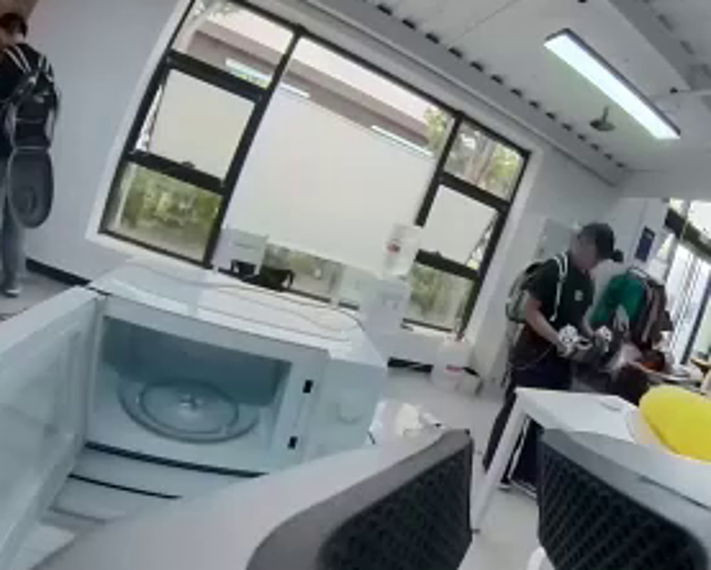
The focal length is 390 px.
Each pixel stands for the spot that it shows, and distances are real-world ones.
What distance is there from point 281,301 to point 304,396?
22.5cm

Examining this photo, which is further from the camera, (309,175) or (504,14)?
(309,175)

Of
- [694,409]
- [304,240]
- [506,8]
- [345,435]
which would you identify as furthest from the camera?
[304,240]

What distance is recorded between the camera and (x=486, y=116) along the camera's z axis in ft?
11.46

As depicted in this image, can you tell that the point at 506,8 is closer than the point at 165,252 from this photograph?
Yes

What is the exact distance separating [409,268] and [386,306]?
1.225ft

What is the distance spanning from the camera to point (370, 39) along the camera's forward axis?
10.054 feet

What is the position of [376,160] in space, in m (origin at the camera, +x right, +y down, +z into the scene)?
(0.155, -1.170, 3.632)

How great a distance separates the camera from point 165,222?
3430 mm

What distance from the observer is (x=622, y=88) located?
1723mm

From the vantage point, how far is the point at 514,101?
3265 mm

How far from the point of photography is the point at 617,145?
10.514 ft

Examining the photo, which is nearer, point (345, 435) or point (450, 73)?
point (345, 435)

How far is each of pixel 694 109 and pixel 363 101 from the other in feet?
9.42

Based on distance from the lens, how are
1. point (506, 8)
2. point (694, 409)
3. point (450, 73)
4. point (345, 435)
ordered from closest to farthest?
point (694, 409), point (345, 435), point (506, 8), point (450, 73)

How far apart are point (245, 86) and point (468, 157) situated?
223.5cm

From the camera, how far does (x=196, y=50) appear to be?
3.13 m

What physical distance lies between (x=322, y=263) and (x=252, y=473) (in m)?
3.18

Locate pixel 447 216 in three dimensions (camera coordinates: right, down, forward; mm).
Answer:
(932, -707, 3939)

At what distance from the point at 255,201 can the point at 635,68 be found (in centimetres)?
324.1

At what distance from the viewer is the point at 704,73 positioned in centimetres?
152.4

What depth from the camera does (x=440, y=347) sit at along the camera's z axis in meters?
3.72

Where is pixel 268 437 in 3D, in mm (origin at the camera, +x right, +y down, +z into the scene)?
(-161, 264, 703)
